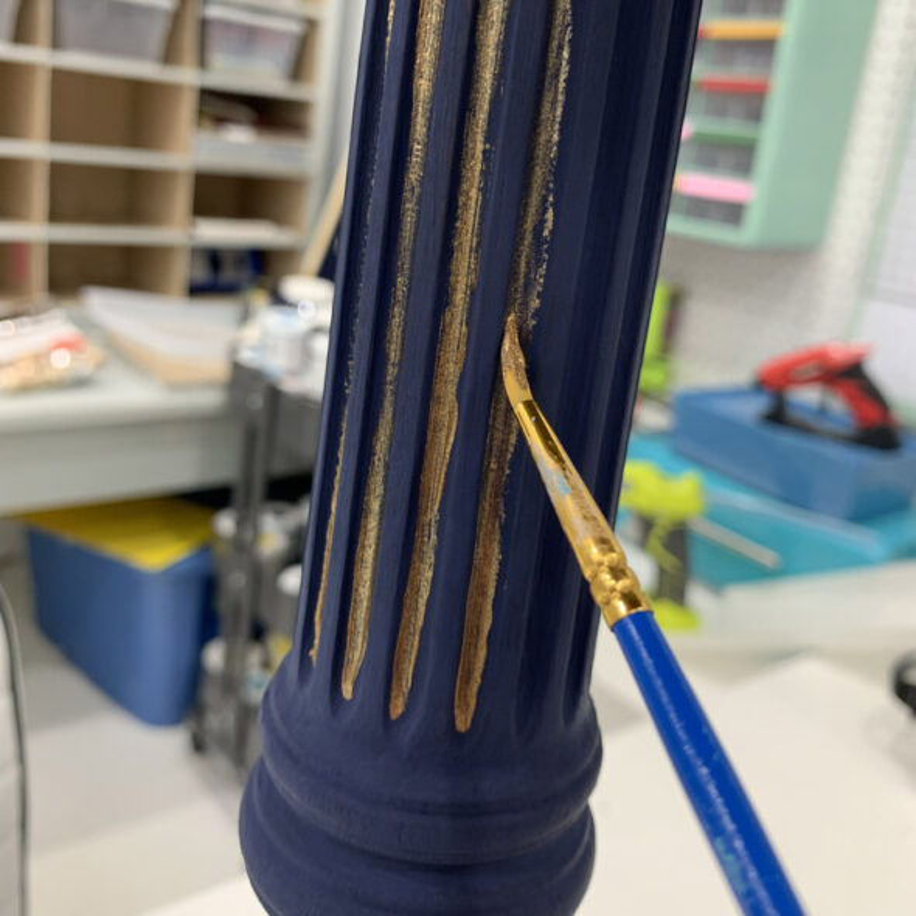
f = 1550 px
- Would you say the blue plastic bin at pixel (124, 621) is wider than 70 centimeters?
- no
